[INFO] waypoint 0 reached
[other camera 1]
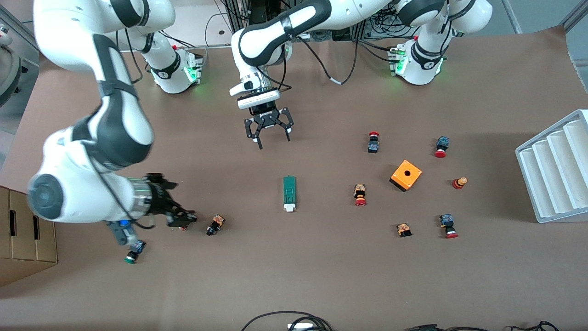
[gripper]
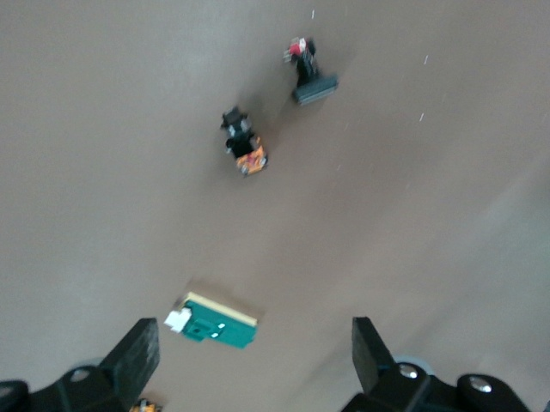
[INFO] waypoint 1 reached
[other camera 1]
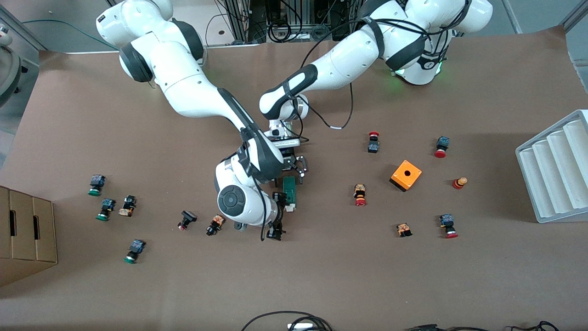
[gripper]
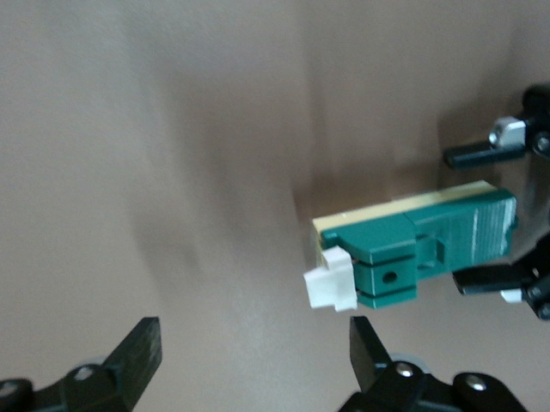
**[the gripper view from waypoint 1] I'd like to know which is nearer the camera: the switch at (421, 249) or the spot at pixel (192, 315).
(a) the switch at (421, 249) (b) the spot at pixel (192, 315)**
(a)

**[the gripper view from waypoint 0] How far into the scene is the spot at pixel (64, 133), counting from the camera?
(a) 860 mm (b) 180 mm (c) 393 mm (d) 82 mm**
(c)

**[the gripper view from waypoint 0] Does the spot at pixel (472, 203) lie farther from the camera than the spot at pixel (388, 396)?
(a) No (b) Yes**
(b)

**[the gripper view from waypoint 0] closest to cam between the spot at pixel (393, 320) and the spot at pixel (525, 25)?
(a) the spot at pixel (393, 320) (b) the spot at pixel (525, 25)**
(b)

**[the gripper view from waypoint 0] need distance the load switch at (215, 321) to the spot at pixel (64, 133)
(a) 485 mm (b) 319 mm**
(b)

